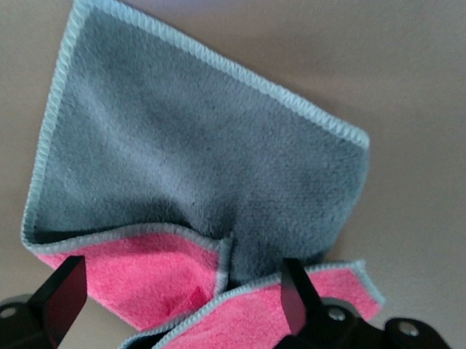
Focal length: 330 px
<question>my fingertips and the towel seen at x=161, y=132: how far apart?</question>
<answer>About 6.8 cm from the towel seen at x=161, y=132.</answer>
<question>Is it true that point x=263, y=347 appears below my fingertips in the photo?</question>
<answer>Yes.</answer>
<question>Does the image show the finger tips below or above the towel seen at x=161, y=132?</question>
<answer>In the image, the finger tips are below the towel seen at x=161, y=132.</answer>
